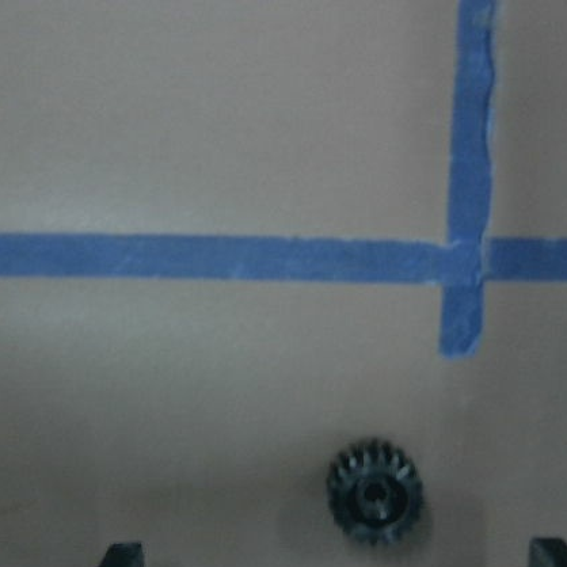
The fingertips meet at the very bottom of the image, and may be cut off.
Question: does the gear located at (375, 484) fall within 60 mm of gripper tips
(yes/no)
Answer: yes

